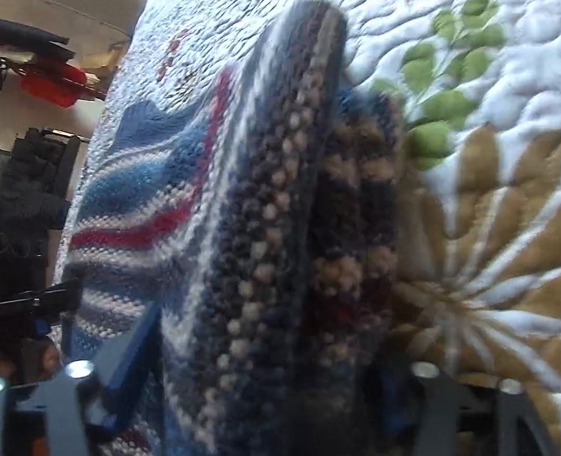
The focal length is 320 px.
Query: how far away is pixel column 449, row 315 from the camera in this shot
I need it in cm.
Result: Its depth is about 10.4 cm.
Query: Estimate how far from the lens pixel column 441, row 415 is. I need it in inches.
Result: Its depth is about 2.6 in.
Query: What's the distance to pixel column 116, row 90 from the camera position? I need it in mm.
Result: Somewhere near 537 mm.
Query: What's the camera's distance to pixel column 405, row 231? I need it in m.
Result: Depth: 0.123 m.
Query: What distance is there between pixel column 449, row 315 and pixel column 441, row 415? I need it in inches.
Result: roughly 1.8 in
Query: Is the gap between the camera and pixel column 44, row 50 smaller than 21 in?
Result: No
